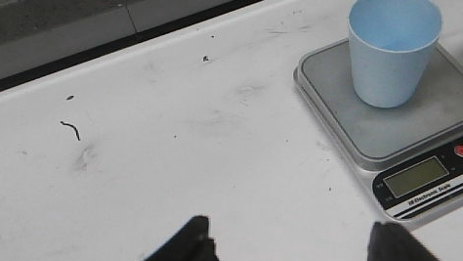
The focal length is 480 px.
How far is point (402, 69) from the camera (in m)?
0.384
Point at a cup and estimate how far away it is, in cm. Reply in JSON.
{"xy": [395, 24], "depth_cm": 42.4}
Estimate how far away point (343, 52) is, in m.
0.480
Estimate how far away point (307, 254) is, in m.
0.398
